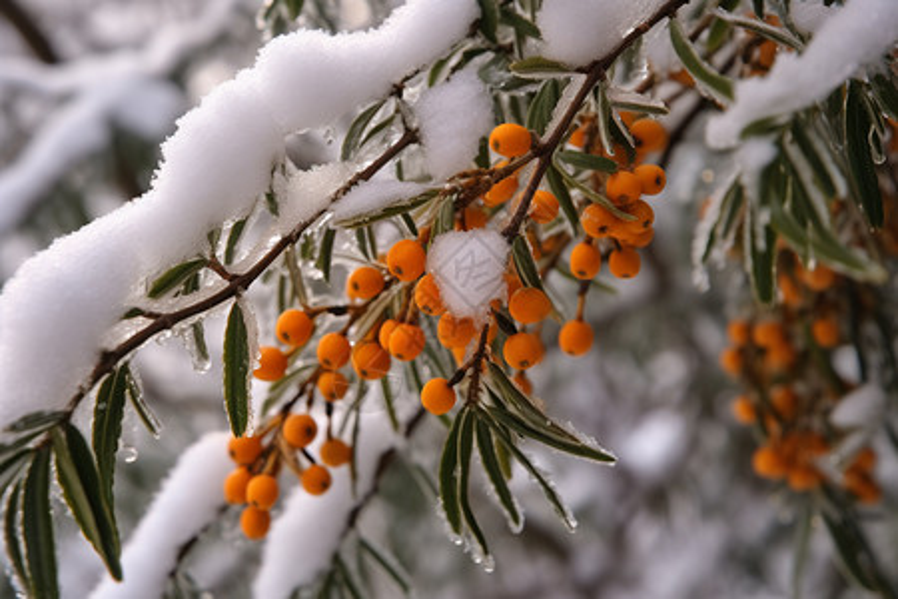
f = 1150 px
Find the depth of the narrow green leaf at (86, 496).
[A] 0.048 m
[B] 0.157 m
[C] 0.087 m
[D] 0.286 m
D
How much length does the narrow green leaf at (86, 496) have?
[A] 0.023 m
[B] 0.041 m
B
